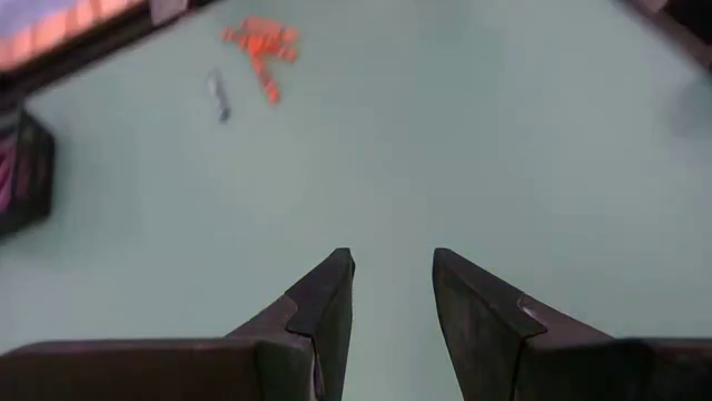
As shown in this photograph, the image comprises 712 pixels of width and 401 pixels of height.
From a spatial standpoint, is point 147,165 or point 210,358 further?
point 147,165

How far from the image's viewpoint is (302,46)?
423 millimetres

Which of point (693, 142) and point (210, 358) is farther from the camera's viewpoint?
point (693, 142)

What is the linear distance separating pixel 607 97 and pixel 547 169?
3.59 inches

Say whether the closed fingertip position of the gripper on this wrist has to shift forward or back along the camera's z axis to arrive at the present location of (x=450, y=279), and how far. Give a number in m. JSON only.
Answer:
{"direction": "back", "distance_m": 0.021}

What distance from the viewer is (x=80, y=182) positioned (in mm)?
415

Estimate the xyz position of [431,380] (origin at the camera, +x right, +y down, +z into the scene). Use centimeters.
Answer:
(5.2, 12.7, 25.7)

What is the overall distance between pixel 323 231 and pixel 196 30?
13.84 inches

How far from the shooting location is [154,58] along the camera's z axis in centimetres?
47.5

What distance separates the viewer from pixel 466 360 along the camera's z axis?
0.081m

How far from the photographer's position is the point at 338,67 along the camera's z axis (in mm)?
398

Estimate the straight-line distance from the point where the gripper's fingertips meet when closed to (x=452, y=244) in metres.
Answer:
0.197

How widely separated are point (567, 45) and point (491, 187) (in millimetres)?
172

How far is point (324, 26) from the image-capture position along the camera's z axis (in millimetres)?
428

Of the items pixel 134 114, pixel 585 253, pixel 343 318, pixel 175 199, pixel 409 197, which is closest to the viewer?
pixel 343 318

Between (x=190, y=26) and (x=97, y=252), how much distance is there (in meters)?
0.316

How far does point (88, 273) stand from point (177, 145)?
159mm

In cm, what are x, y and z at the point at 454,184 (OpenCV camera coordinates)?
(8.3, -1.7, 31.6)

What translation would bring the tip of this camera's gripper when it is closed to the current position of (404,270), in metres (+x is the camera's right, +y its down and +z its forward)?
(0.027, 0.035, 0.185)

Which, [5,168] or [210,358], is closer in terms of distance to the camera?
[210,358]

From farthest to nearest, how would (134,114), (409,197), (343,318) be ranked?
(134,114) > (409,197) > (343,318)

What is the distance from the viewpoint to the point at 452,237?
29.7 centimetres

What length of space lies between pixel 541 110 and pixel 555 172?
0.063 metres

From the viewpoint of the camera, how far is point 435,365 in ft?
0.855

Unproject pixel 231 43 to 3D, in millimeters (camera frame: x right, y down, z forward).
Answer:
(-160, -201, 451)

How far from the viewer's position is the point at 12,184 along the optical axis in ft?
1.224

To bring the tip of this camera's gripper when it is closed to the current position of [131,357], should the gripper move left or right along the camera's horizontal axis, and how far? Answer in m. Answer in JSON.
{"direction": "left", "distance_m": 0.033}
